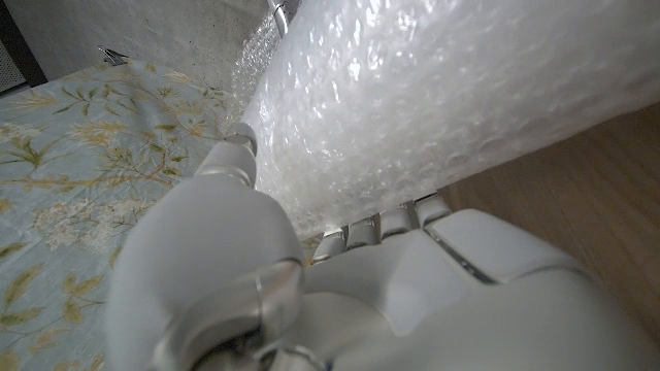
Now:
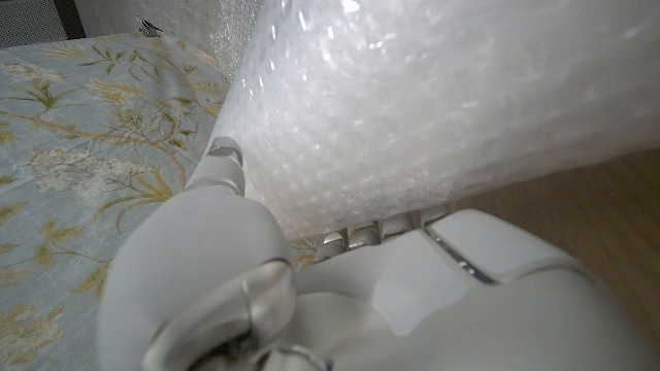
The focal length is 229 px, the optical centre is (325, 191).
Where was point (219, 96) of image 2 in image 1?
[200, 114]
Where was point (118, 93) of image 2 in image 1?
[101, 133]
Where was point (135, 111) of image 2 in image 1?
[123, 148]
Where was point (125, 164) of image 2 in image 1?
[126, 204]
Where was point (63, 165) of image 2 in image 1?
[66, 219]
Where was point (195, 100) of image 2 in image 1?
[178, 124]
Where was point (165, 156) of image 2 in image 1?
[163, 186]
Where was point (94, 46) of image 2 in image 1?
[63, 89]
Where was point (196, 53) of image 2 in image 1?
[167, 73]
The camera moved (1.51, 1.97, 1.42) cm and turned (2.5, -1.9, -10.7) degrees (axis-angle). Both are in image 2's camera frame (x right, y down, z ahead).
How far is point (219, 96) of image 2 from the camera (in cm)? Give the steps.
Same point in image 1: (200, 114)
Lens distortion: small, but non-square pixels can throw off triangulation
Estimated depth ~ 72.6 cm
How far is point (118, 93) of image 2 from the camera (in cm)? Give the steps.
Same point in image 1: (101, 133)
Lens distortion: small, but non-square pixels can throw off triangulation
Estimated depth ~ 52.5 cm
